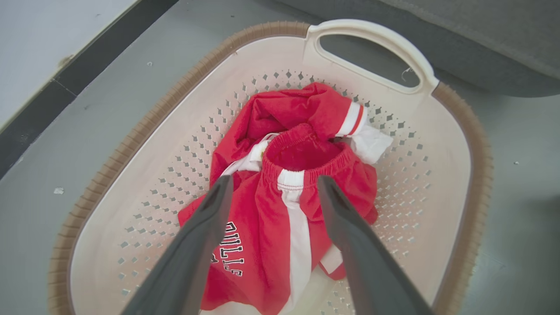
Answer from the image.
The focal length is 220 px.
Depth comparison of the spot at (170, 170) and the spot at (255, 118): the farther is the spot at (255, 118).
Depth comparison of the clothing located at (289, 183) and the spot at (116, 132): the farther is the spot at (116, 132).
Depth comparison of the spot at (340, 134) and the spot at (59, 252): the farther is the spot at (340, 134).
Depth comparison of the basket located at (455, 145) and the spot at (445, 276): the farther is the basket located at (455, 145).
